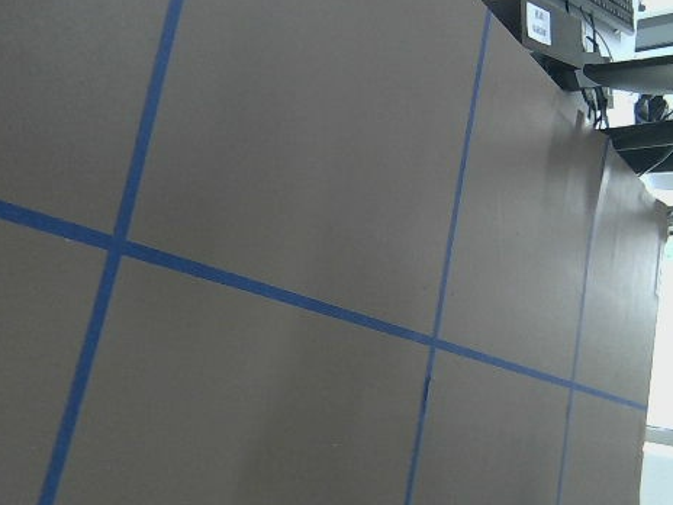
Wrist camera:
(1) In terms of distance from the camera, by what margin does point (327, 115) exceed point (216, 441)?
A) 8 centimeters
B) 16 centimeters
C) 31 centimeters
D) 4 centimeters
Solution: A)
(2) What's the depth of point (48, 137) in this frame?
A) 275 centimeters
B) 40 centimeters
C) 75 centimeters
D) 144 centimeters
Solution: B)
(3) Are the camera and point (171, 26) less than 100 centimeters apart?
A) No
B) Yes
Solution: B)
(4) Depth estimate for point (258, 292), please.
A) 197 centimeters
B) 102 centimeters
C) 380 centimeters
D) 53 centimeters
Solution: D)
(5) Tell me the distance between the camera and point (145, 373).
A) 90 centimeters
B) 45 centimeters
Solution: B)
(6) Range to point (476, 12)?
A) 581 centimeters
B) 151 centimeters
C) 296 centimeters
D) 77 centimeters
Solution: D)
